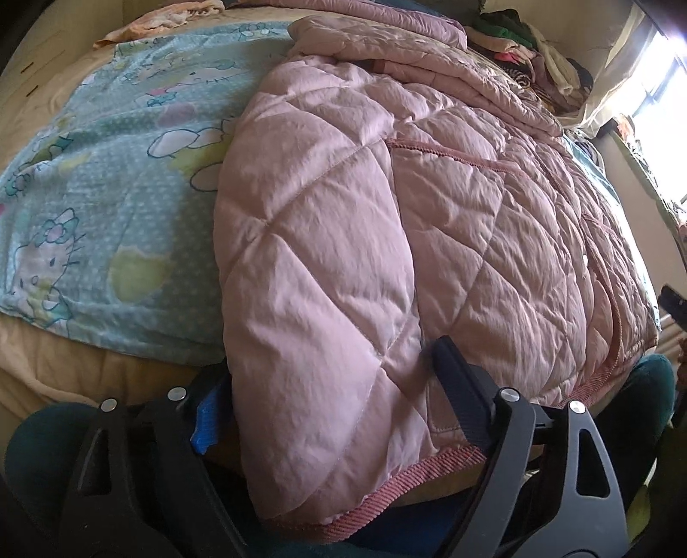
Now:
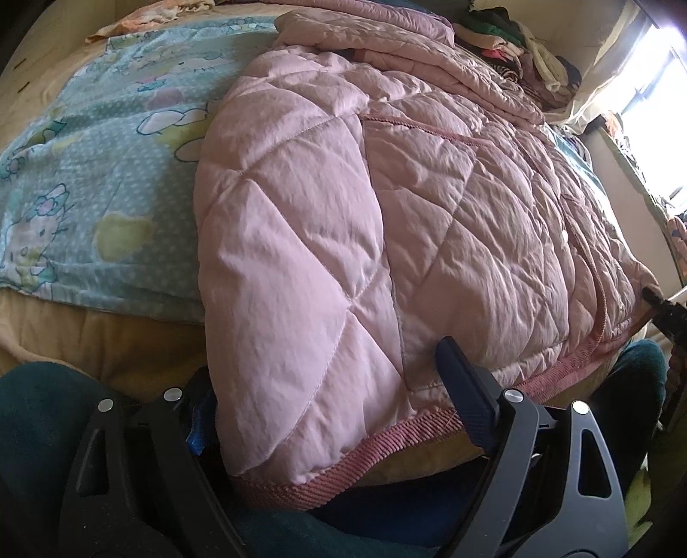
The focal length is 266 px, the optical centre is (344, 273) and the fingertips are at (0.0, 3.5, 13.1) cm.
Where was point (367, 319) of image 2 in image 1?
[395, 371]
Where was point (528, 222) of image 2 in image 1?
[554, 255]
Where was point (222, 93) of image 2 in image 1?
[238, 110]
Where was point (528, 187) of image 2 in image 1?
[553, 214]
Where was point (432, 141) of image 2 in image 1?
[463, 172]
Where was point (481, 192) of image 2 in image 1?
[510, 227]
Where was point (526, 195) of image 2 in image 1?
[551, 224]
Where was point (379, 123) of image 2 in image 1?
[408, 151]
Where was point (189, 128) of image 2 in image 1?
[205, 151]
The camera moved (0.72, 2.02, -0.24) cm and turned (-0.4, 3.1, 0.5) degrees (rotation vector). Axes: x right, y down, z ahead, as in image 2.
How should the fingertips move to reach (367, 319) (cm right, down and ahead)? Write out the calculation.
In image 1: (395, 371)
Lens distortion: too large to triangulate
Depth by eye ≈ 9.9 cm
Right of the camera = (x − centre x) × depth ÷ focal length = (367 − 344) × 9.9 ÷ 266 = 0.9 cm
Down from the camera = (y − centre y) × depth ÷ focal length = (319 − 273) × 9.9 ÷ 266 = 1.7 cm
Offset = (right, down, depth) − fingertips = (0.9, 1.7, 9.9) − (0.0, 3.5, 13.1) = (0.9, -1.8, -3.2) cm
If I closed now, would that point be between the fingertips? no
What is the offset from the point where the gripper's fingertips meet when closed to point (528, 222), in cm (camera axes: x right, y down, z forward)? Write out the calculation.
In image 1: (554, 255)
Lens distortion: too large to triangulate
Depth by eye ≈ 14.1 cm
Right of the camera ≈ 12.1 cm
Down from the camera ≈ -3.4 cm
Offset = (right, down, depth) − fingertips = (12.1, -3.4, 14.1) − (0.0, 3.5, 13.1) = (12.1, -6.9, 1.0) cm
If I closed now, would that point be between the fingertips? no
